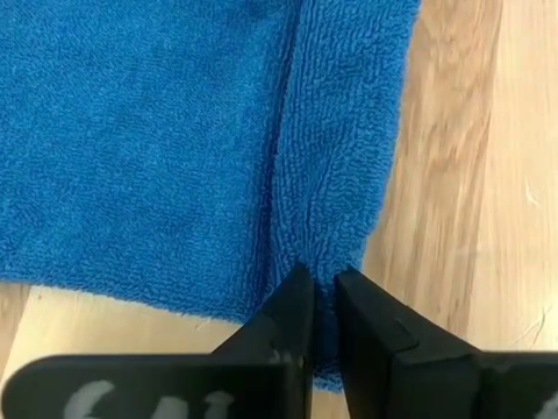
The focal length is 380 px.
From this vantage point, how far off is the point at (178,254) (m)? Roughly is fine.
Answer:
That's 0.11m.
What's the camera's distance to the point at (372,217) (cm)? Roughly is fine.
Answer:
11cm.
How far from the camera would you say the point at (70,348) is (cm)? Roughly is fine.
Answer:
11cm.
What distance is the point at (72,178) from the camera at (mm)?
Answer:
Close to 114mm.
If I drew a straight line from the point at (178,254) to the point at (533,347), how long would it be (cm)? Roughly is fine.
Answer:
11cm
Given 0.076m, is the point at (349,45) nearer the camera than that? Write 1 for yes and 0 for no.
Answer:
0
